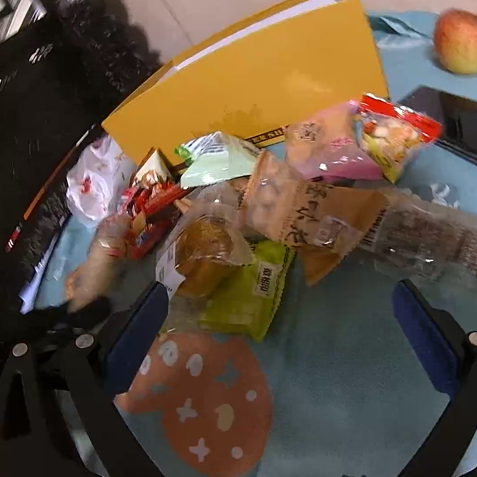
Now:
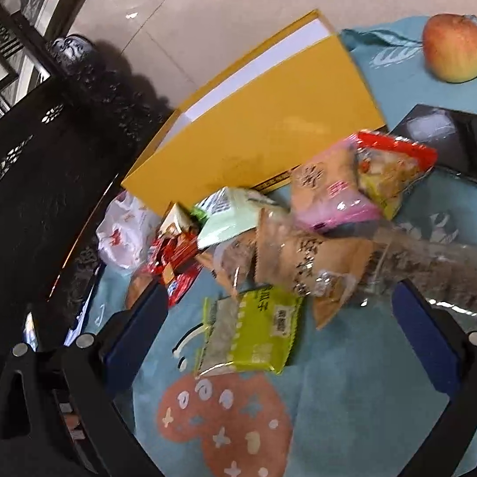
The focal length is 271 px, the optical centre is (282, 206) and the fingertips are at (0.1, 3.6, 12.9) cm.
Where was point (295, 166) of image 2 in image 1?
[290, 124]
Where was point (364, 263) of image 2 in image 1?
[372, 215]
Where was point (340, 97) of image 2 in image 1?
[350, 59]
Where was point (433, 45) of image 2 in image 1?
[445, 33]
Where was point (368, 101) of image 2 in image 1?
[377, 68]
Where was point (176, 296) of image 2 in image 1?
[144, 247]
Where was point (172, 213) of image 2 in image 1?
[151, 160]
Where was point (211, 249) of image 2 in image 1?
[195, 192]
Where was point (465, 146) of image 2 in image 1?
[468, 128]
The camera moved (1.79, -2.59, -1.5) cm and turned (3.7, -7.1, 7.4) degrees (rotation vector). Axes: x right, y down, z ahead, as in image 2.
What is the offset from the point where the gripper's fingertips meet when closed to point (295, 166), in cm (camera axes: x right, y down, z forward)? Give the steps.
Same point in image 1: (290, 124)
Lens distortion: too large to triangulate
Depth: about 27.9 cm
Right of the camera = (x - centre x) * depth / focal length = (295 - 282) * 27.9 / 271 = 1.3 cm
Down from the camera = (y - centre y) * depth / focal length = (166 - 206) * 27.9 / 271 = -4.1 cm
From the fingertips = (right, down, depth) - fingertips = (1.3, -4.1, 27.9) - (0.1, 3.6, 12.9) = (1.2, -7.7, 15.0) cm
If I closed now, would that point be between the fingertips? no
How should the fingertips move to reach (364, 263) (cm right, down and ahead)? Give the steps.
Same point in image 1: (372, 215)
Lens distortion: small
Without the rotation = (372, 215) rotated by (-3.7, 7.1, -7.4) degrees = (413, 219)
Parallax in x = 413 - 364 = 49 px
Pixels from centre = 413 - 282 = 131 px
Depth = (focal length * move right - pixels from centre * move ahead) / parallax = (271 * 1.79 - 131 * (-1.5)) / 49 = (485.09 - (-196.5)) / 49 = 681.59 / 49 = 13.9 cm
Right of the camera: about 4.4 cm
Down from the camera: about 3.1 cm
From the fingertips = (right, down, depth) - fingertips = (4.4, 3.1, 13.9) - (0.1, 3.6, 12.9) = (4.3, -0.5, 1.0) cm
If I closed now, would that point be between the fingertips? maybe
